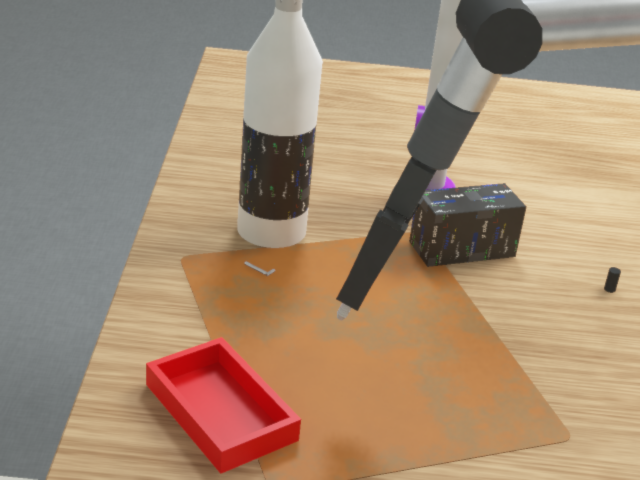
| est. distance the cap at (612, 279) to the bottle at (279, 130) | 0.4m |
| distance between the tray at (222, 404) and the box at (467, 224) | 0.4m |
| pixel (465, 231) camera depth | 1.3m |
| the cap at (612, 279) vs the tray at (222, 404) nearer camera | the tray |
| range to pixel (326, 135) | 1.6m |
